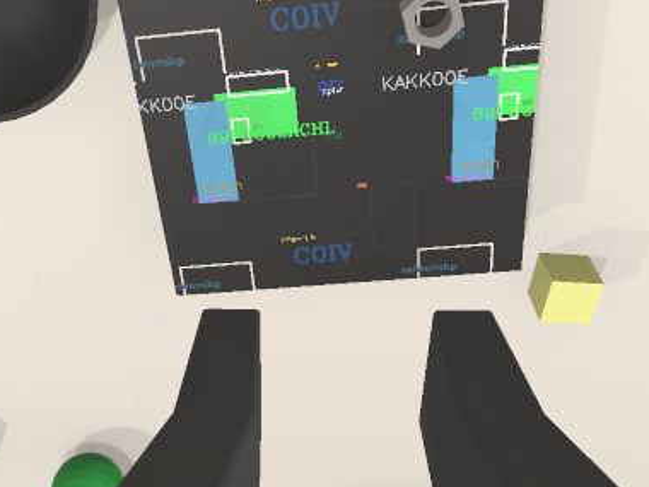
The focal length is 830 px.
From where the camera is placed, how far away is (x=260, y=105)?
31.5cm

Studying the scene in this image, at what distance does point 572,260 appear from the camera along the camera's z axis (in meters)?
0.390

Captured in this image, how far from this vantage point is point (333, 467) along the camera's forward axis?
18.35 inches

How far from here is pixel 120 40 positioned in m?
0.328

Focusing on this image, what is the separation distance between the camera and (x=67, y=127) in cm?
34.7

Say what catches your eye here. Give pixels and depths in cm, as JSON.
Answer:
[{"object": "cube", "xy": [564, 287], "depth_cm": 37.6}, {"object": "book", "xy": [325, 58], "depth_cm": 30.7}, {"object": "nut", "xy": [441, 29], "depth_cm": 29.7}]

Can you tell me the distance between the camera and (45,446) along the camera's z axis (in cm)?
44.9

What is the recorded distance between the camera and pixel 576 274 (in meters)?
0.380

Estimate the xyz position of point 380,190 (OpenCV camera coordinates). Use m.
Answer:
(0.022, -0.021, 0.338)

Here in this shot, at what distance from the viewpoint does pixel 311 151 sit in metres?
0.327
